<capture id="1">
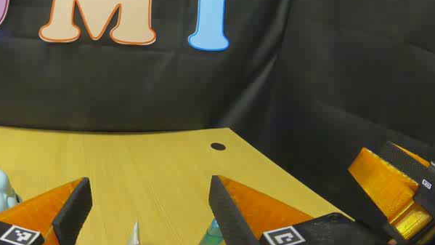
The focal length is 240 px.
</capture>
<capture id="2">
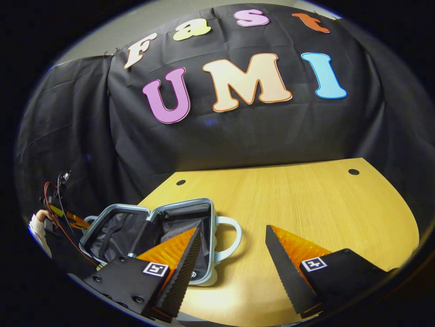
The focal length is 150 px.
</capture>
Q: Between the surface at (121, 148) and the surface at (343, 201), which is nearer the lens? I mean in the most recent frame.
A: In the depth comparison of the surface at (343, 201) and the surface at (121, 148), the closer one is the surface at (343, 201).
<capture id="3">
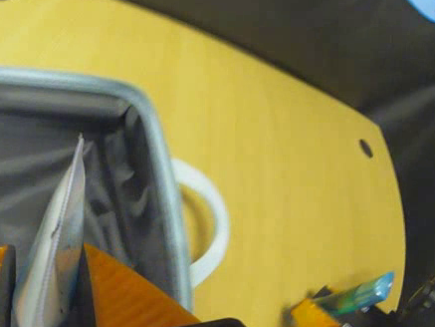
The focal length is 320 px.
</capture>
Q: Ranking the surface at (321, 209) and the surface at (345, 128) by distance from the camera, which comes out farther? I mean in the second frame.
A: Of the surface at (321, 209) and the surface at (345, 128), the camera is farther from the surface at (345, 128).
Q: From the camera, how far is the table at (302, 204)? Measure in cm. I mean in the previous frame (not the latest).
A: From the lens, the table at (302, 204) is about 41.5cm away.
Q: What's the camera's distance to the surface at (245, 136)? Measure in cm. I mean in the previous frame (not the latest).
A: The surface at (245, 136) sits 69.2cm from the camera.
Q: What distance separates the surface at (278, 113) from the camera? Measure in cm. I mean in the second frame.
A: The surface at (278, 113) lies at roughly 60.2cm from the camera.
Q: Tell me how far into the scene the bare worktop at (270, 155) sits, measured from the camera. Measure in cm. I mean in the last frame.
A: Along the camera's viewing axis, the bare worktop at (270, 155) is 47.7cm out.
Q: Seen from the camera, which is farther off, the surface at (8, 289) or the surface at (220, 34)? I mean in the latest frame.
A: Of the surface at (8, 289) and the surface at (220, 34), the more remote from the camera is the surface at (220, 34).
